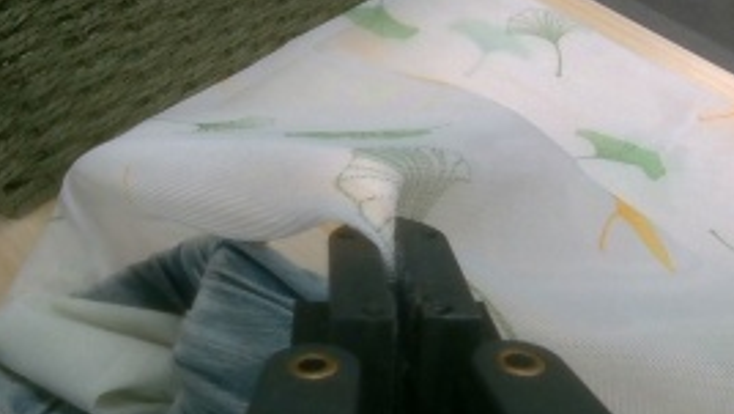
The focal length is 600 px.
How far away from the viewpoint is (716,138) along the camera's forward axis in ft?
1.173

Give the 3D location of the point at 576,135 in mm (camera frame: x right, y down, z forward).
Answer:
(117, -40, 345)

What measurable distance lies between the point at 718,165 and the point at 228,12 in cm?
28.0

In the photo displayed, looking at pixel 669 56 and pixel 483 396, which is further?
pixel 669 56

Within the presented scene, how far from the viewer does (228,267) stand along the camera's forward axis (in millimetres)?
134

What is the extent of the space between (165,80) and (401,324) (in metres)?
0.252

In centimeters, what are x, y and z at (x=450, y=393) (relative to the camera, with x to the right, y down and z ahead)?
(1.1, 2.5, 7.8)

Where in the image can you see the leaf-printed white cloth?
(513,174)

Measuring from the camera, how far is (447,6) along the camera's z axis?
412mm

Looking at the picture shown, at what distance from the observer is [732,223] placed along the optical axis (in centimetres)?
31.5

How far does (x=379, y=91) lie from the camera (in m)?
0.348

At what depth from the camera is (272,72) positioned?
13.76 inches

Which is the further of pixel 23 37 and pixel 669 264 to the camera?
pixel 669 264

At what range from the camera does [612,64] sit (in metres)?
0.390

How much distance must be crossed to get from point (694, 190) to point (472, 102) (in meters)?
0.126

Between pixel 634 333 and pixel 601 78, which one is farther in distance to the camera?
pixel 601 78

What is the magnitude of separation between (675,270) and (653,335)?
0.047 meters

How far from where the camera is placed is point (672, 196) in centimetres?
32.3
